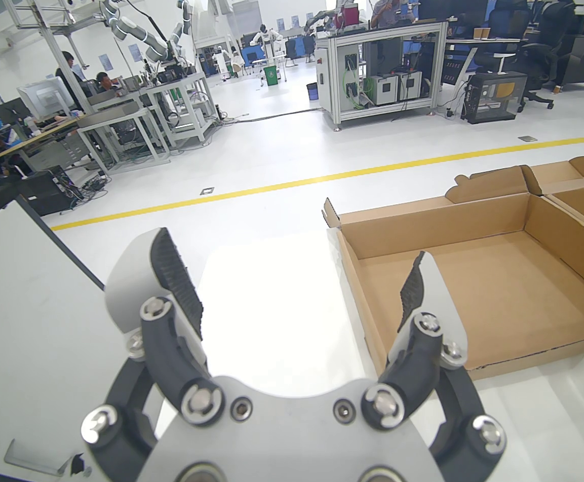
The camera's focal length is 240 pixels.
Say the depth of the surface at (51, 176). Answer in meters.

2.37

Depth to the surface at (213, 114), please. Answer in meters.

3.96

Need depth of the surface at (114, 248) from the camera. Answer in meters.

1.87

